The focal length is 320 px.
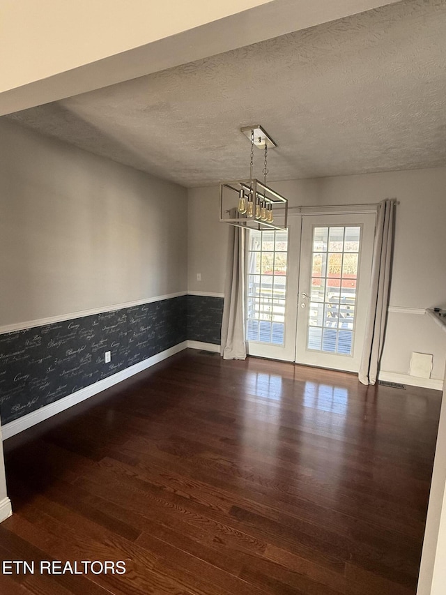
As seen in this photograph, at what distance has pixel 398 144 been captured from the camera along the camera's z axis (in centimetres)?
279

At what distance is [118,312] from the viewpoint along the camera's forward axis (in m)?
3.69

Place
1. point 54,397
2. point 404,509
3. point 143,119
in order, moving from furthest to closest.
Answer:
point 54,397, point 143,119, point 404,509

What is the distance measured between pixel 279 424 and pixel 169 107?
2.70 m

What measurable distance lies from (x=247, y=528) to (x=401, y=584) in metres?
0.78

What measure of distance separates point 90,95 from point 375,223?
10.7 ft

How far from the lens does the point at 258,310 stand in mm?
4652

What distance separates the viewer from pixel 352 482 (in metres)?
2.21

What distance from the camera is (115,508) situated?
193 centimetres

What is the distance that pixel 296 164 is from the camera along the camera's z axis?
3.49 m

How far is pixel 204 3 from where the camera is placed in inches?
34.8

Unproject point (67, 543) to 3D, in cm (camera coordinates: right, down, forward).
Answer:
(-83, 131, 171)

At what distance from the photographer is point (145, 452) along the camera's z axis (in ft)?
8.14

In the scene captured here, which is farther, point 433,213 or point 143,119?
point 433,213

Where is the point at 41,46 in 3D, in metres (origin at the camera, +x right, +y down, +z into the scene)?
(-0.68, -0.94, 1.20)

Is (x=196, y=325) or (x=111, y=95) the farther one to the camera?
(x=196, y=325)

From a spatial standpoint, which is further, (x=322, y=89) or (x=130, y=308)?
(x=130, y=308)

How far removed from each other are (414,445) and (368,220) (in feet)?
8.20

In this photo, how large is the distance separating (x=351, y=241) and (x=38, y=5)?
3667mm

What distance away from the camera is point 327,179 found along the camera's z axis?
404 centimetres

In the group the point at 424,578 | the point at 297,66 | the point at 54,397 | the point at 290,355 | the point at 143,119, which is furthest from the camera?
the point at 290,355

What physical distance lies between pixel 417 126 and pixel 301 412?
2618 millimetres

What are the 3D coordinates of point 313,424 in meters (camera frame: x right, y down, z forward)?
(0.84, 1.17, 2.94)
